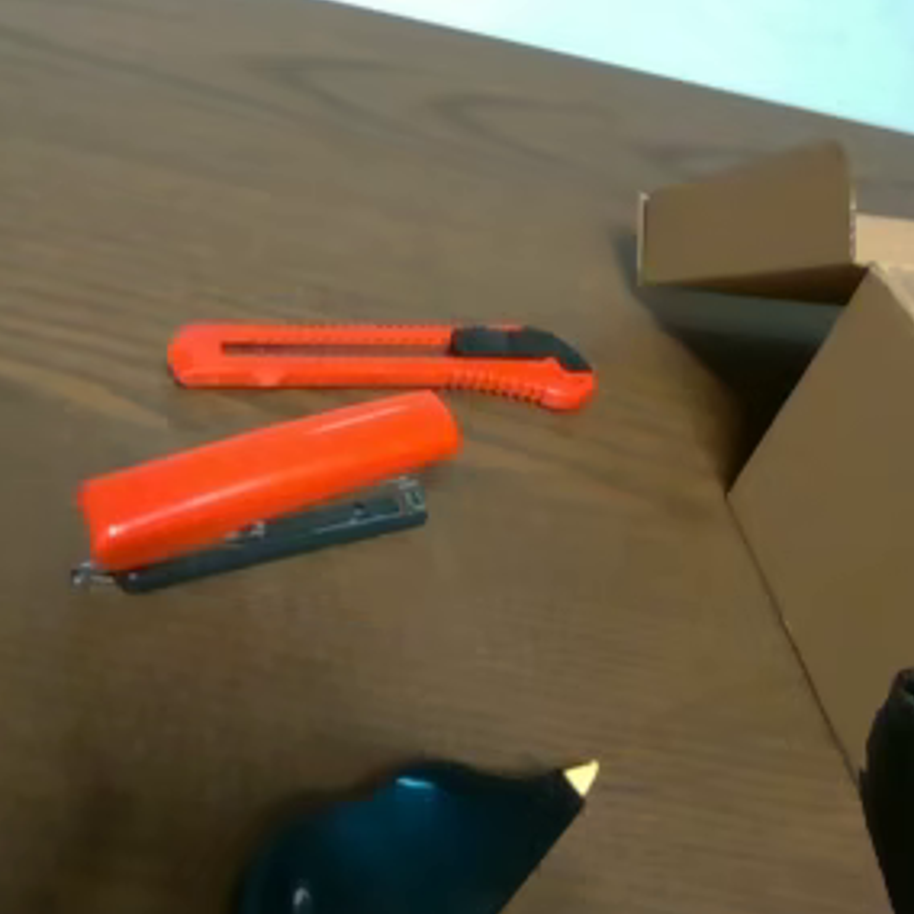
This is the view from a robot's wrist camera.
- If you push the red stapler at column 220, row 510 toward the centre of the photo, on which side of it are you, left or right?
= left
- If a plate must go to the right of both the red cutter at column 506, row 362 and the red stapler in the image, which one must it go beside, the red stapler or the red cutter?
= the red cutter
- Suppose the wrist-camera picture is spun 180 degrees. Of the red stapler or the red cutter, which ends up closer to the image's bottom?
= the red cutter
